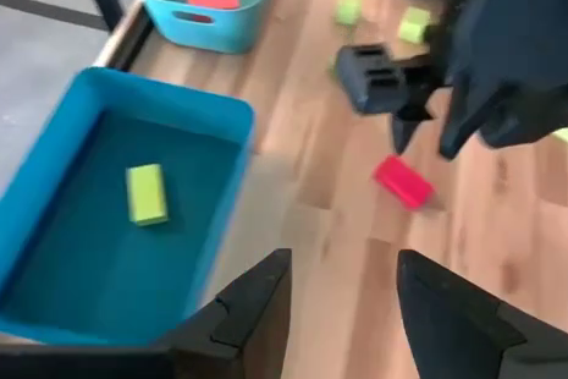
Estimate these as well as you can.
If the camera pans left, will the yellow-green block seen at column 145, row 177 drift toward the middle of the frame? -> Yes.
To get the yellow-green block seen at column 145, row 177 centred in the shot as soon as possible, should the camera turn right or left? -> Left.
